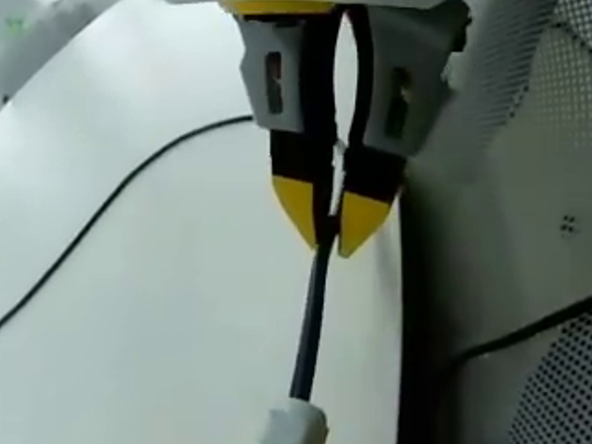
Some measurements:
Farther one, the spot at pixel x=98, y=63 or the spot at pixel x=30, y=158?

That's the spot at pixel x=98, y=63.

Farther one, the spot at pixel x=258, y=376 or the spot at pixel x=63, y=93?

That's the spot at pixel x=63, y=93.

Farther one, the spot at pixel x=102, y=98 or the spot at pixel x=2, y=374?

That's the spot at pixel x=102, y=98.

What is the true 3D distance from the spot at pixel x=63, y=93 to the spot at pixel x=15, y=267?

Best guess: 22.0 inches.

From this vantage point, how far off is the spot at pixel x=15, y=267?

Around 14.6 inches.

